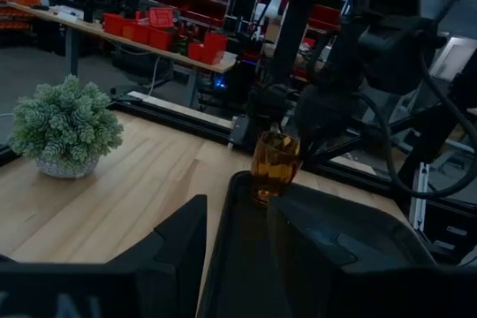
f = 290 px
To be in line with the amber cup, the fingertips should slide 9 cm to the right.
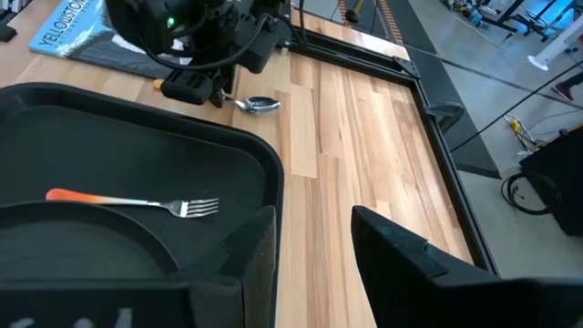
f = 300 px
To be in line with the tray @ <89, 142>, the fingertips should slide 26 cm to the left.
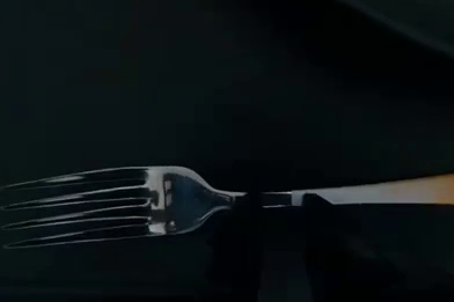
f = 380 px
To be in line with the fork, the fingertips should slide 4 cm to the left.
